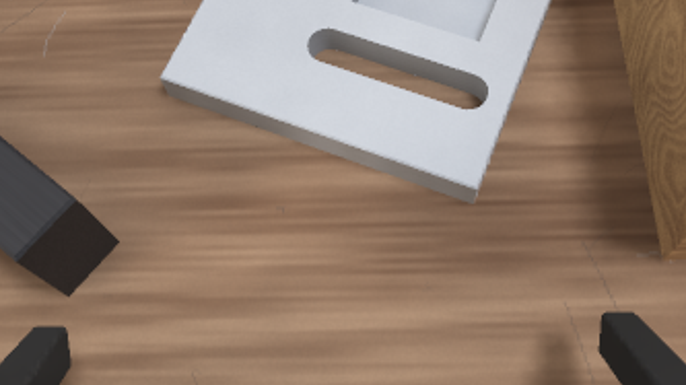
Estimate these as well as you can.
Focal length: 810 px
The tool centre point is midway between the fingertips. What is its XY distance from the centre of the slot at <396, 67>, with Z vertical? Approx. 2.8 in
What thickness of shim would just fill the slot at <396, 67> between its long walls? Approx. 0.4 in
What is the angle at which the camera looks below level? Approx. 68 deg
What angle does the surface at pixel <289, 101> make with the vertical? Approx. 90 deg
